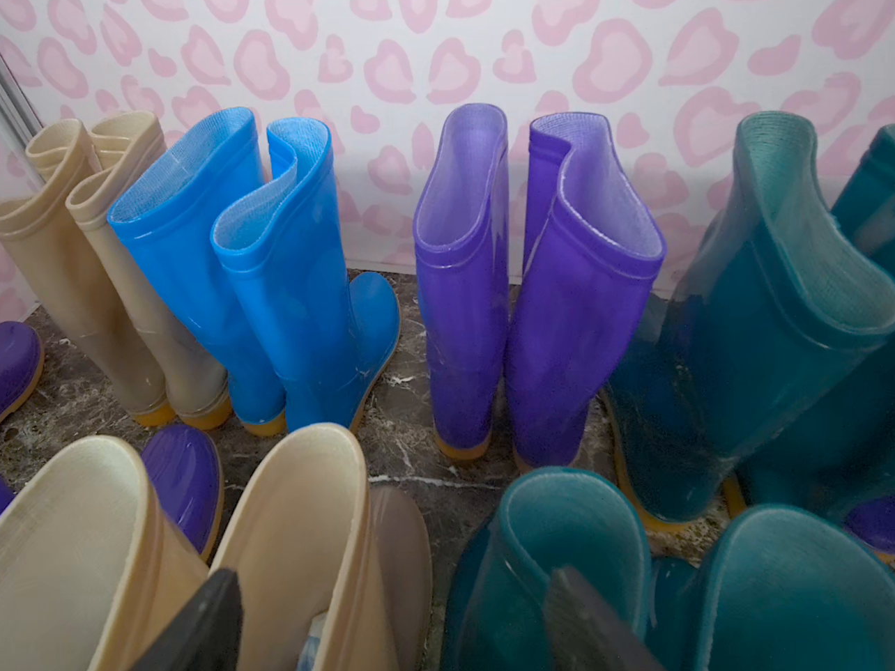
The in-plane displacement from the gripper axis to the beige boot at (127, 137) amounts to 22.7 centimeters to the left and 4.5 centimeters up.
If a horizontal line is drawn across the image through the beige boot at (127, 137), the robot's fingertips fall below it.
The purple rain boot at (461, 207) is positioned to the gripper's right.
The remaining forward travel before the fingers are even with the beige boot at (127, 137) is 35.9 centimeters.
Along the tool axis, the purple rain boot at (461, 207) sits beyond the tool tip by 21.1 centimeters.
